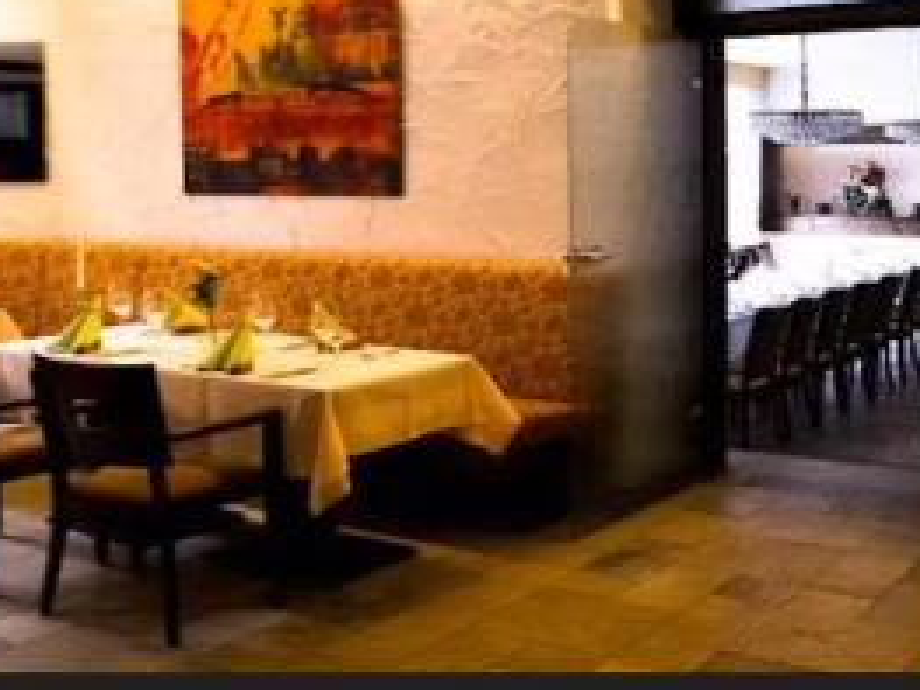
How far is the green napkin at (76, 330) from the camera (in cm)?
492.0
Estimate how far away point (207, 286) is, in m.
4.752
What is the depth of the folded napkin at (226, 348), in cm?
446.5
